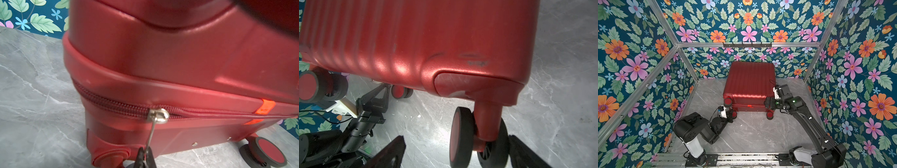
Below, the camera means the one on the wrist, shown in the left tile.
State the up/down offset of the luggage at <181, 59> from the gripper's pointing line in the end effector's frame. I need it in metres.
0.074 up

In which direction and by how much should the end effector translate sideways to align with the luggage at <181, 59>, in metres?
0.022 to the right

